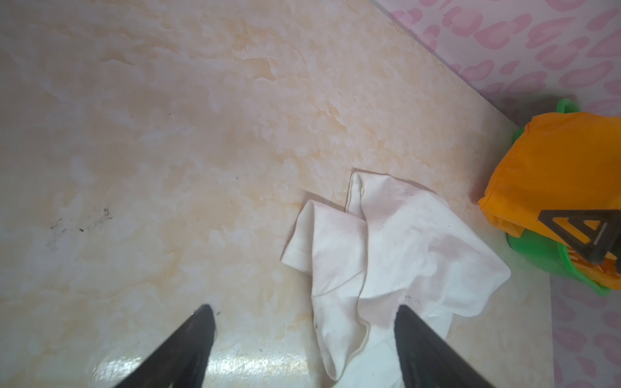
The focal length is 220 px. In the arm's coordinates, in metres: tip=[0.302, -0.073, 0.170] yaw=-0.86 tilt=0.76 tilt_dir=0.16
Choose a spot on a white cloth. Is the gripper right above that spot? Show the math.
White cloth: at (389, 253)
Spot straight below the gripper: (235, 267)
Gap right in the picture: about 0.187 m
Gap up in the picture: about 0.008 m
Picture right, in the arm's axes = (cos(yaw), sin(yaw)) = (cos(-0.86), sin(-0.86)) = (0.652, -0.758)
Picture up, in the arm's axes = (-sin(yaw), cos(yaw)) = (0.758, 0.652)
Move = gap right * picture right + gap up * picture up = 0.187 * (0.652, -0.758) + 0.008 * (0.758, 0.652) = (0.128, -0.137) m
Goal = tip + move = (0.302, -0.073) + (0.128, -0.137) = (0.430, -0.210) m
Distance to move = sqrt(0.128^2 + (-0.137)^2) = 0.187 m
Lined up (within 0.02 m)? 0.187 >= 0.02, so no
